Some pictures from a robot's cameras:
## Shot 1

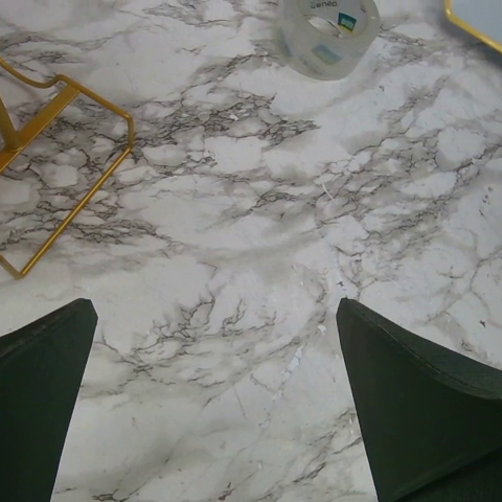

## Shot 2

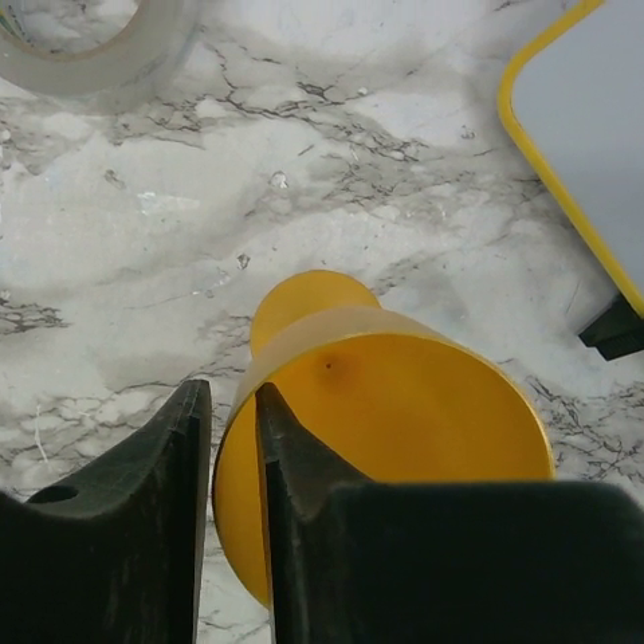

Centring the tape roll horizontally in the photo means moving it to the right.
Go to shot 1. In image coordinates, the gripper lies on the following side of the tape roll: left.
